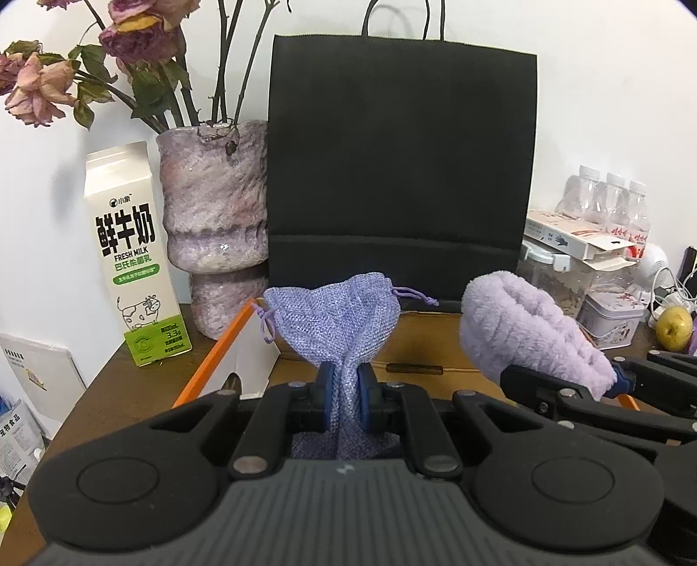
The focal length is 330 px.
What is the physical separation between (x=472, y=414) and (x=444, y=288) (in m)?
0.252

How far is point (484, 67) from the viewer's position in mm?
222

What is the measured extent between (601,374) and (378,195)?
0.234 meters

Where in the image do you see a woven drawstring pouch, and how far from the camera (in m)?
(335, 314), 0.185 m

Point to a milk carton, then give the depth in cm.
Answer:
[132,261], 26.5 cm

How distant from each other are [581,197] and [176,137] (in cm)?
50.5

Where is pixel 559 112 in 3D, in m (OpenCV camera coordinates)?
(0.294, -0.244, 0.327)

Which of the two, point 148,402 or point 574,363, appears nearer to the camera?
point 574,363

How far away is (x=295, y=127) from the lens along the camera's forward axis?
264 millimetres

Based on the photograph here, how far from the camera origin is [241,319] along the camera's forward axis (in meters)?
0.274

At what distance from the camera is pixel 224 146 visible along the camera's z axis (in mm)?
257

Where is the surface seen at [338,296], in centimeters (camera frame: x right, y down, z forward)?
(-0.5, 0.4, 19.9)

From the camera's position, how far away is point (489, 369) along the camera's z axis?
162 millimetres

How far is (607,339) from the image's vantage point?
0.322 m

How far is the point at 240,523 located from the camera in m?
0.041

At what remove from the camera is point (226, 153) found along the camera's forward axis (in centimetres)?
25.7

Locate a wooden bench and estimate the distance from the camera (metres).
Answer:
(130, 374), 0.294 metres

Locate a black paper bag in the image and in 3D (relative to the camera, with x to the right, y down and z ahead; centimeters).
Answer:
(401,165), at (4.9, -11.2, 27.5)

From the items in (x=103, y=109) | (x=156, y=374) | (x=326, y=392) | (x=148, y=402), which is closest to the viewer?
(x=326, y=392)

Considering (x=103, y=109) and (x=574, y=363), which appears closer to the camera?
(x=574, y=363)

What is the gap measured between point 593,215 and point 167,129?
1.828 feet
